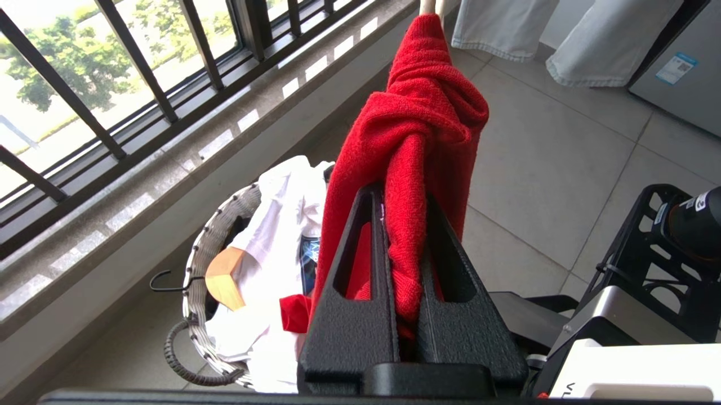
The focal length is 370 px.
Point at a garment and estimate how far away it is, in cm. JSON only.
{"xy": [251, 341], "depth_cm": 58.4}
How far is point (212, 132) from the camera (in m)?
0.85
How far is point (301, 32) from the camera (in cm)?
94.3
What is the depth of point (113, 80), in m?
0.67
